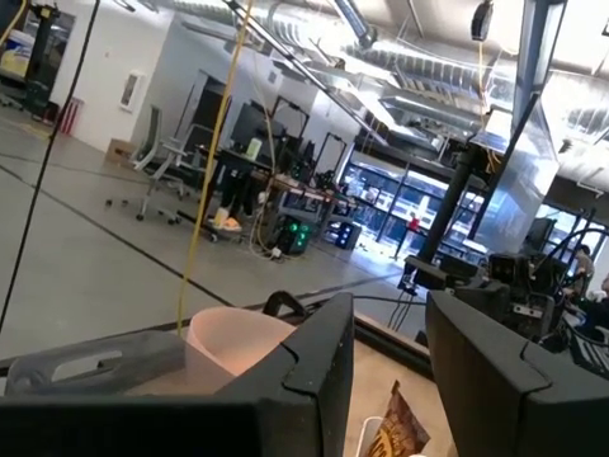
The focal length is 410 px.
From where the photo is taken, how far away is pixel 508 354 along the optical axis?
0.215 ft

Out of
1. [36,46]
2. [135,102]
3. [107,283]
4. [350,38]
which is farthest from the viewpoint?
[135,102]

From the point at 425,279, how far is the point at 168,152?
12.512ft

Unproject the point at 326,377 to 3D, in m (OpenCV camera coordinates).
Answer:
(0.004, 0.023, 0.064)

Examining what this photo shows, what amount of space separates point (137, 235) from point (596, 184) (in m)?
5.16

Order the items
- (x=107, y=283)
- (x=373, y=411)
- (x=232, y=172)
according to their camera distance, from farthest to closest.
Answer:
(x=232, y=172), (x=107, y=283), (x=373, y=411)

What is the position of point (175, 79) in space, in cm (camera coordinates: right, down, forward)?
(-171.9, -201.4, 576.2)

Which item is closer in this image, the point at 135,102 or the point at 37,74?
the point at 37,74

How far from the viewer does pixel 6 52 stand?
2.40 m

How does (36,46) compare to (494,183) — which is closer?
(494,183)

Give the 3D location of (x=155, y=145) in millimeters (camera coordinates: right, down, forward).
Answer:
(-1507, -849, 4380)

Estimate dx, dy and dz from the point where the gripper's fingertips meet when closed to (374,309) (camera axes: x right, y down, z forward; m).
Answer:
(0.688, 0.785, 3.948)

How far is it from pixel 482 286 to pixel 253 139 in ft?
14.45

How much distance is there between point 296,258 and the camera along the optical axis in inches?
201.95

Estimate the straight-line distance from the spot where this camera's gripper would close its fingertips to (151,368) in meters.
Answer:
0.41

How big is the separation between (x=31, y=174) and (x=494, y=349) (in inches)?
197.86

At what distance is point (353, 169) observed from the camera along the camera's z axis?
5.50 m

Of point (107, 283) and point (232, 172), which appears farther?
point (232, 172)

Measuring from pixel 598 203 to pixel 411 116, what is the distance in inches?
101.71

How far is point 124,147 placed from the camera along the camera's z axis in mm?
5890

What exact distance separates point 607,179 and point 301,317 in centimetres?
538.7

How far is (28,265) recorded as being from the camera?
2.54 m

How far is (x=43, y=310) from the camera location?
2143 millimetres

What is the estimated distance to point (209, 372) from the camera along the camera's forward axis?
1.346ft

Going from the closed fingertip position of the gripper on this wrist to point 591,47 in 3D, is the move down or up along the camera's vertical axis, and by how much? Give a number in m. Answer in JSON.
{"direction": "up", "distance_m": 1.567}

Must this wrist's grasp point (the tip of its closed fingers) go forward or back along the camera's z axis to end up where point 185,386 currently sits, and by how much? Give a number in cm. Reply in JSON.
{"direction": "forward", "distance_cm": 34.6}

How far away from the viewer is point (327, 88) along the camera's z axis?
550.6cm
